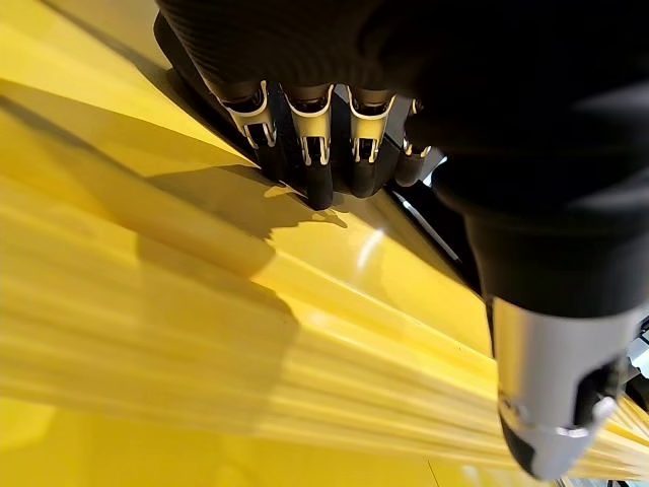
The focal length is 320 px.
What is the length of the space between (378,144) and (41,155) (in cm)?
12.8

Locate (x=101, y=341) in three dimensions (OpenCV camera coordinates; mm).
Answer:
(-53, 18, 74)

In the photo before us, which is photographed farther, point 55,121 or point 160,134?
point 160,134

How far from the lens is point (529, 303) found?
0.199 ft

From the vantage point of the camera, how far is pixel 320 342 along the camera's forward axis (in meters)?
0.091

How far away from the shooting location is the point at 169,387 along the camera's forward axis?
86 millimetres

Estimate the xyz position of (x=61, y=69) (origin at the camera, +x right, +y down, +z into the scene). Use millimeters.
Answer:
(-88, -63, 103)

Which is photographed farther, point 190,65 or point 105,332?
point 190,65

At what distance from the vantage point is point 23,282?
0.062 metres

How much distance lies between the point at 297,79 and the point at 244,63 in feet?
0.043

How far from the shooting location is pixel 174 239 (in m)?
0.077

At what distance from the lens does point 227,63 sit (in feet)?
0.260

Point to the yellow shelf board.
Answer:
(153, 284)

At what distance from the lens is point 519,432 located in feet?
0.254

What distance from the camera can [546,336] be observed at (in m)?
0.062

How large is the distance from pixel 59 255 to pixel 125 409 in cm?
4.8

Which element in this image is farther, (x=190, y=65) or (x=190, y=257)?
(x=190, y=65)

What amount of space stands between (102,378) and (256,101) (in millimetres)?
101
